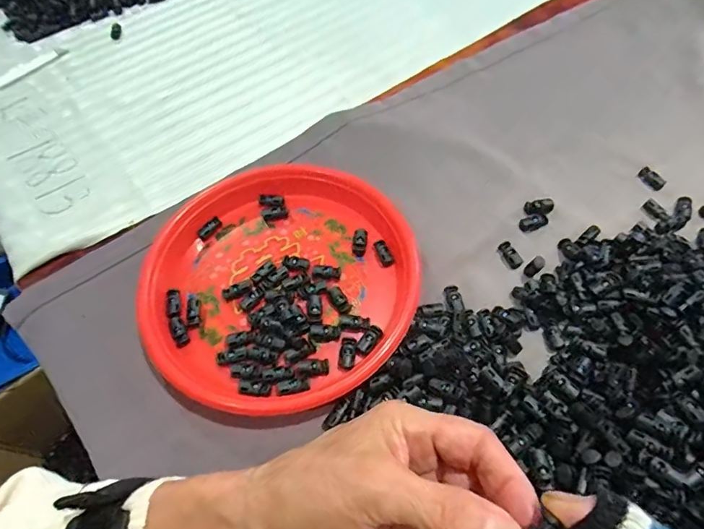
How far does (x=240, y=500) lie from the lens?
7.63 inches

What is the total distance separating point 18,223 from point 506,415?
537 mm

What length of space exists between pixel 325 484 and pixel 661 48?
707 millimetres

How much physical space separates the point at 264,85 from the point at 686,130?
0.519 m

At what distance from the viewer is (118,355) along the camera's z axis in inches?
20.32

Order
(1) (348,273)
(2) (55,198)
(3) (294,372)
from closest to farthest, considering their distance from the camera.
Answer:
(3) (294,372) → (1) (348,273) → (2) (55,198)

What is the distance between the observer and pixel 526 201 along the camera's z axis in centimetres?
47.9

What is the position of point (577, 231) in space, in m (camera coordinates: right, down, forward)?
(0.226, -0.033, 0.461)

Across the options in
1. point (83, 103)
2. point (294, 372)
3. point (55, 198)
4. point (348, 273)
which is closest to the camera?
point (294, 372)

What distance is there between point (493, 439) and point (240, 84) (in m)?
0.572

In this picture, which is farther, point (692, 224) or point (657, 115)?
point (657, 115)

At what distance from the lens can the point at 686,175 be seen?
49.6cm

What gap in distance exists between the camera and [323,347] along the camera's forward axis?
40.8cm

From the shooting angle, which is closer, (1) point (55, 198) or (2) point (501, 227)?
(2) point (501, 227)

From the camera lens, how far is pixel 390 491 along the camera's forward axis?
16.8cm

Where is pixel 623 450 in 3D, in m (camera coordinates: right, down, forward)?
(0.186, 0.128, 0.316)

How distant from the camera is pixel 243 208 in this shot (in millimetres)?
503

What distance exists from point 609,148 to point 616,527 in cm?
47.9

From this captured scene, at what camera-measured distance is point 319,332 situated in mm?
413

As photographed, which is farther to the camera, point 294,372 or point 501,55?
point 501,55

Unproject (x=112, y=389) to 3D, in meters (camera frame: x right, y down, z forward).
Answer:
(-0.273, 0.142, 0.521)

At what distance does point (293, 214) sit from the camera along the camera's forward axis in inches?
19.45

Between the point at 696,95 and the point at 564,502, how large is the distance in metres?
0.603
